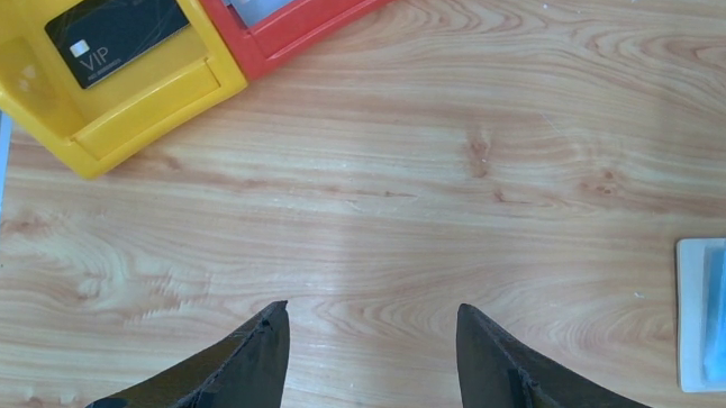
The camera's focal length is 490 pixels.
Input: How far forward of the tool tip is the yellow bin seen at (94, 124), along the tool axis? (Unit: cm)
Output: 16.0
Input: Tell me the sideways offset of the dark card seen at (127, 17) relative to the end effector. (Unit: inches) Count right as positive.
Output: -6.7
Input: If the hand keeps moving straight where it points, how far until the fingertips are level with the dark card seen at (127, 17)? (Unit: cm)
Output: 25.5
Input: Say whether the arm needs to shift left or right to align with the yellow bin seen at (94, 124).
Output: left
